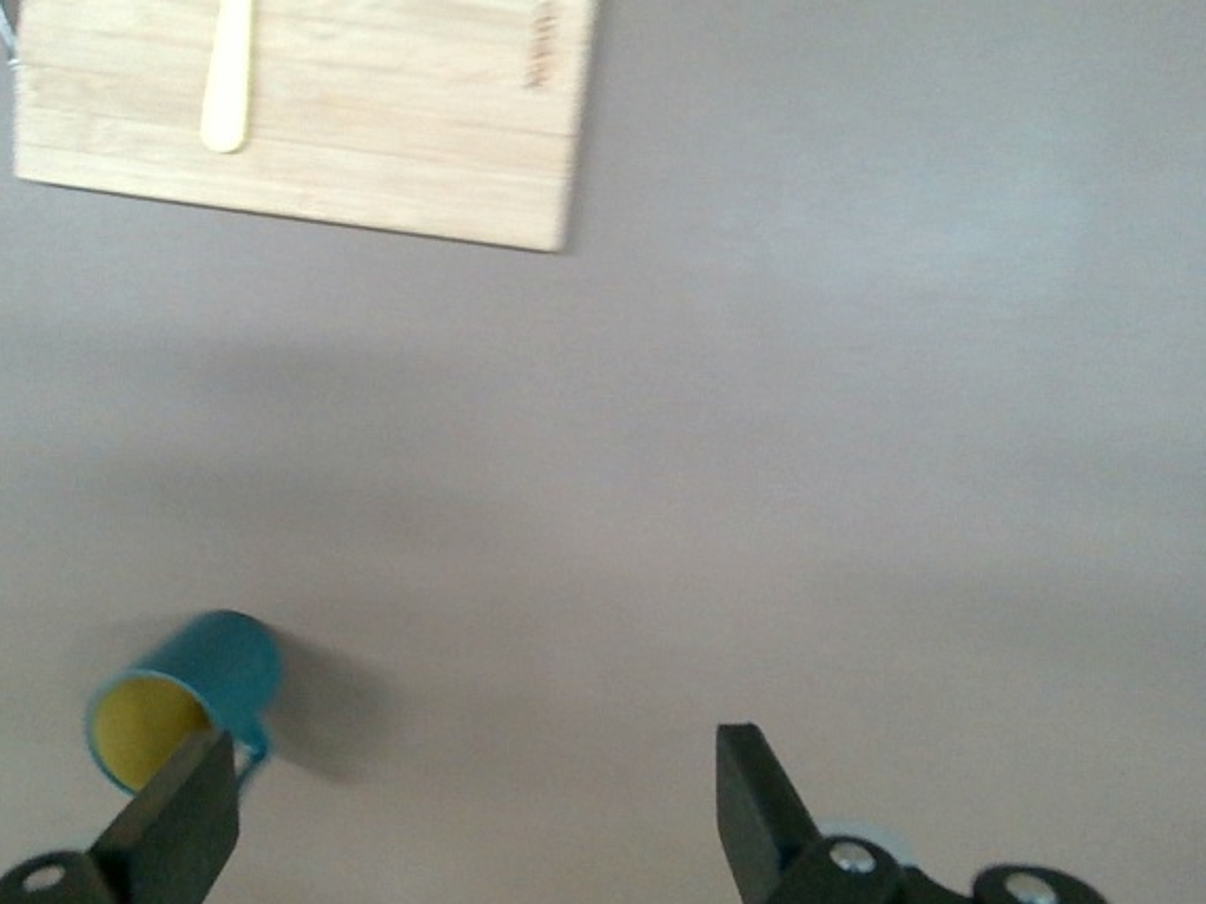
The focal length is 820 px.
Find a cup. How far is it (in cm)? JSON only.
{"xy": [214, 679], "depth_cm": 46.8}
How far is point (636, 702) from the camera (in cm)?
53.3
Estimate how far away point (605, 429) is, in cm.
50.1
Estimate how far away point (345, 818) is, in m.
0.567
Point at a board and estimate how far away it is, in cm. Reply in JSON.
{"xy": [425, 55], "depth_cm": 45.4}
